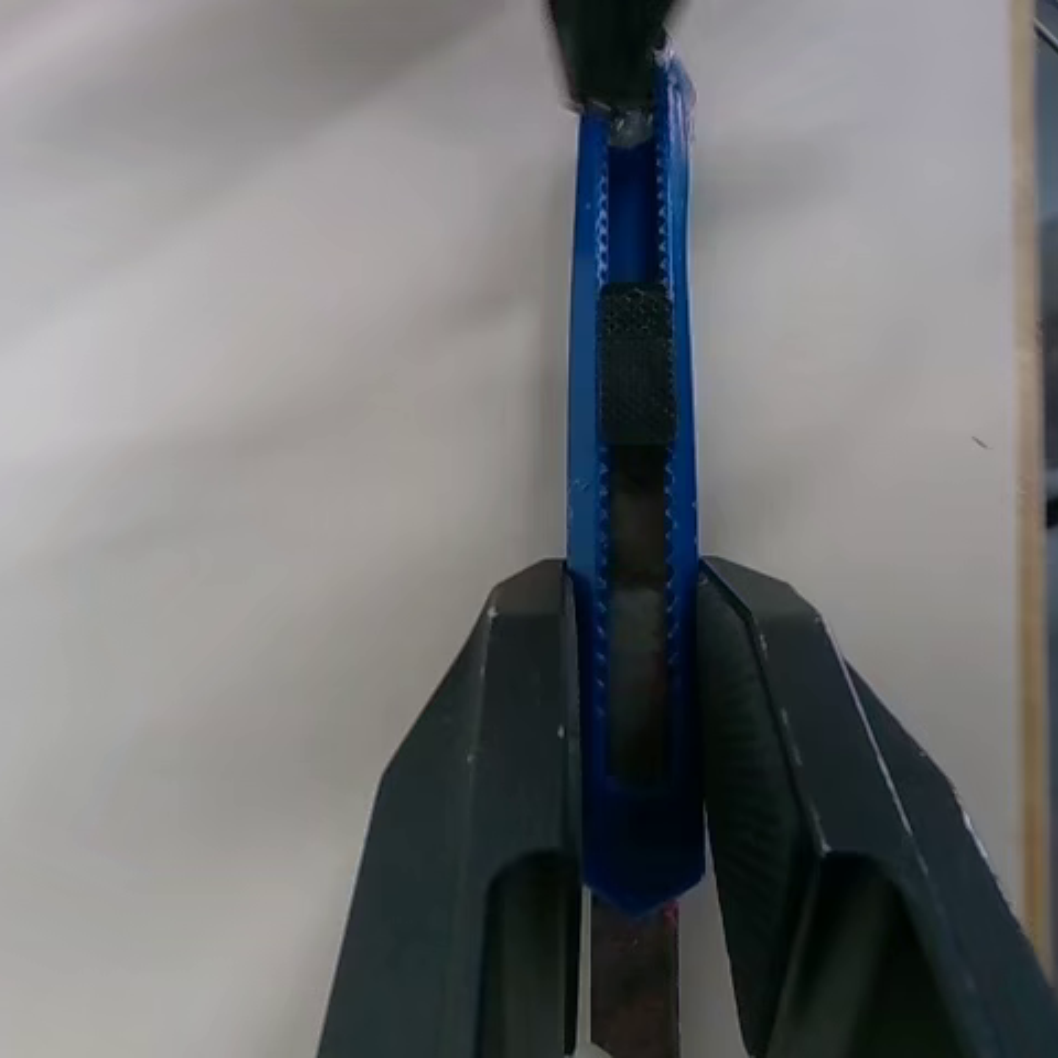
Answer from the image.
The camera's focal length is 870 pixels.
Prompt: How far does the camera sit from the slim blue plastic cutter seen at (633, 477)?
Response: 0.09 m or so.

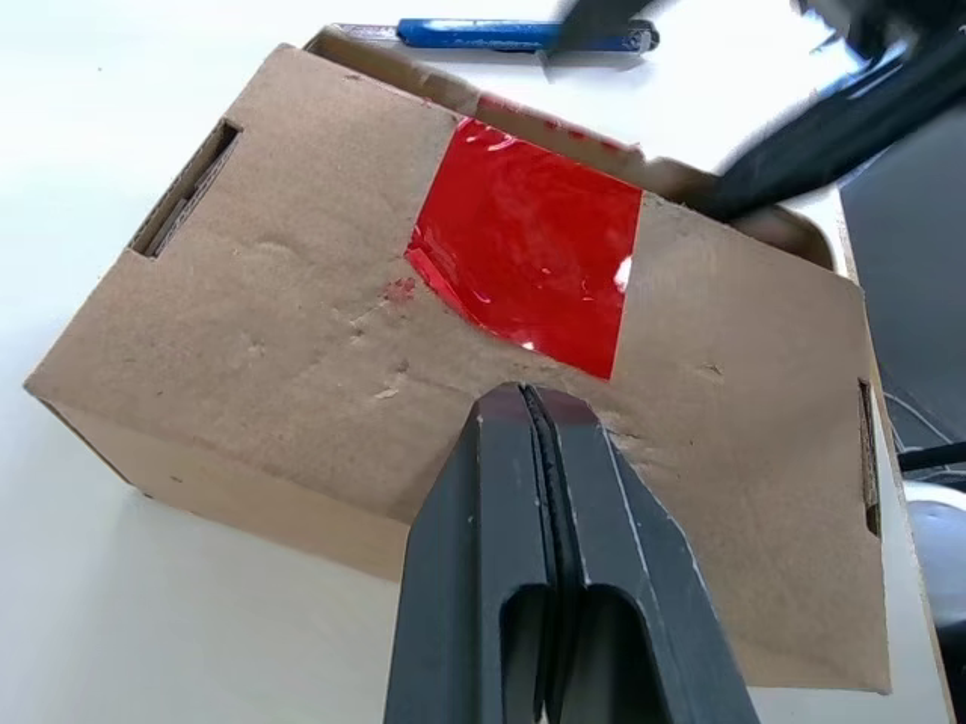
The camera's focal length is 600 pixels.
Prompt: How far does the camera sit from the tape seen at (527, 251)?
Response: 0.12 m or so.

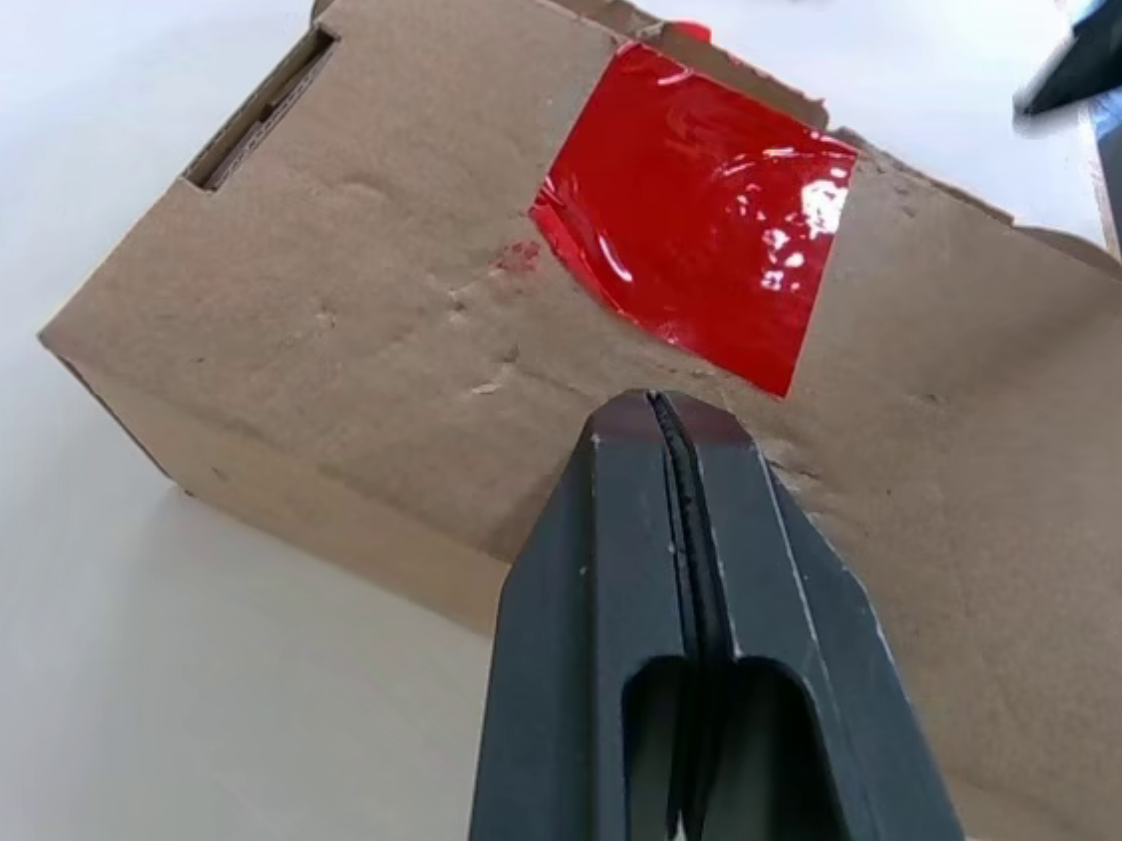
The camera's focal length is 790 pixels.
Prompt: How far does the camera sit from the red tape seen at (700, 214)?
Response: 0.12 m or so.

